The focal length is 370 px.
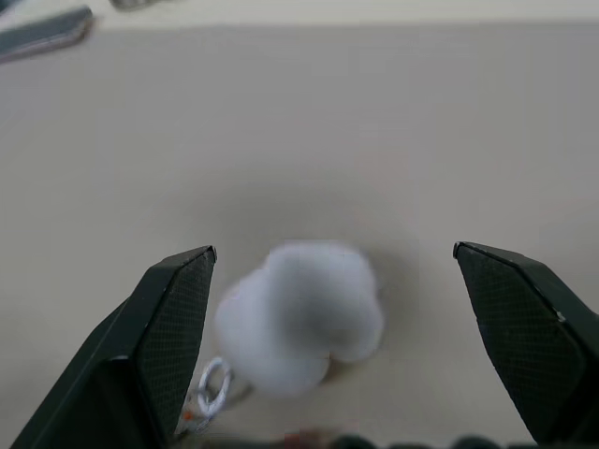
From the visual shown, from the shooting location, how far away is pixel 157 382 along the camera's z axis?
0.065m

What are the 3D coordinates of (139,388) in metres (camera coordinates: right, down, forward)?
(-0.025, 0.027, 0.060)

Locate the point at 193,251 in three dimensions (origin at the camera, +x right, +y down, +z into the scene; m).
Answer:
(-0.028, 0.007, 0.102)

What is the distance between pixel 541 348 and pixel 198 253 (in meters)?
0.077

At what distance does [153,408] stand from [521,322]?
7.3 centimetres

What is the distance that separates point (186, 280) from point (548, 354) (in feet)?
0.239

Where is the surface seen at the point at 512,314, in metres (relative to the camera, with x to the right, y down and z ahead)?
(0.046, 0.019, 0.078)

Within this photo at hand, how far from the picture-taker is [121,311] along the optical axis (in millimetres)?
67

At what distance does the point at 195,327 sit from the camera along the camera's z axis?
88mm

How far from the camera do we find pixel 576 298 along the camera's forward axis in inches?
2.69

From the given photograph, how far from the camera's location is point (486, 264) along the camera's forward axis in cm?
9.0

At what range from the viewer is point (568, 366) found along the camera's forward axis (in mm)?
62

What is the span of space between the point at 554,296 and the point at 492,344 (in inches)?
0.92

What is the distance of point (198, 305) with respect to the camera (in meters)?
0.092

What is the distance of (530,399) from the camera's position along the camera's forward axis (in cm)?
7.2

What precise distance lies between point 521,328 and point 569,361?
1.3 cm

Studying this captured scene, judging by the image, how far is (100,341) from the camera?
0.061 meters
